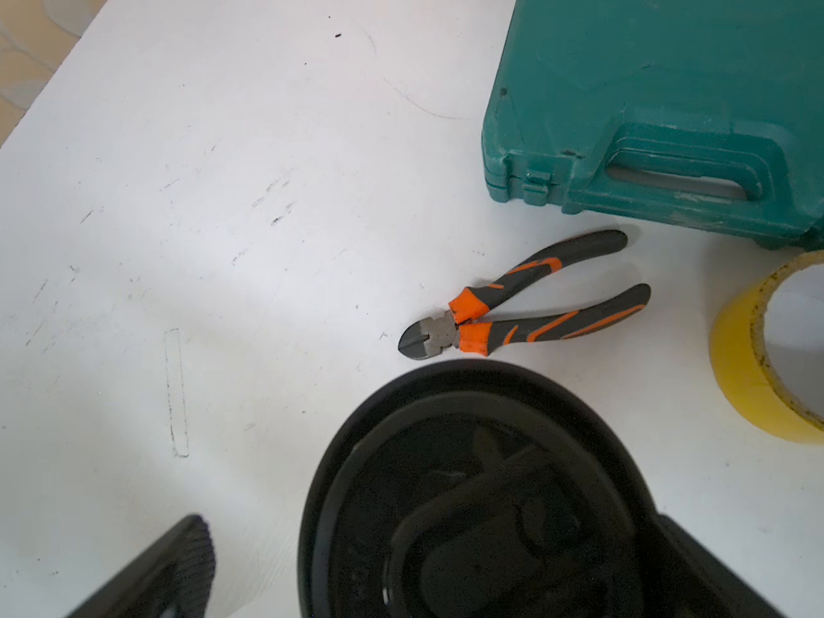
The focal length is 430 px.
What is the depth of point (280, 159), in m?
0.359
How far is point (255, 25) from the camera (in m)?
0.410
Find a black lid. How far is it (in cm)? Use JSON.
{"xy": [478, 511], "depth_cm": 9.6}
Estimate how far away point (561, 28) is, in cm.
27.7
